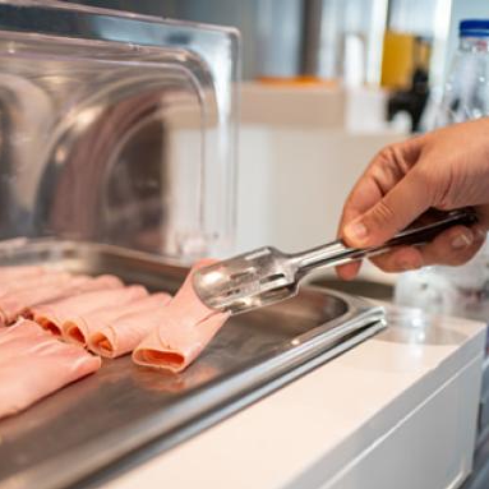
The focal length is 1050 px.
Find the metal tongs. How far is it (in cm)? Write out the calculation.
Location: (287, 270)
Edges: (198, 295), (476, 216)
Apparent size = sqrt((476 - 198)^2 + (295 - 216)^2) = 289 px
True size: about 19.9 cm
Depth = focal length * true size / apparent size = 1050 * 19.9 / 289 = 72.3 cm
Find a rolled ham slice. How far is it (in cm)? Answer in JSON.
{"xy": [17, 384], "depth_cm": 62.0}
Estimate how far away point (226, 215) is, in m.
0.95
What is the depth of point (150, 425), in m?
0.59
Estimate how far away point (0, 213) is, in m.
0.94
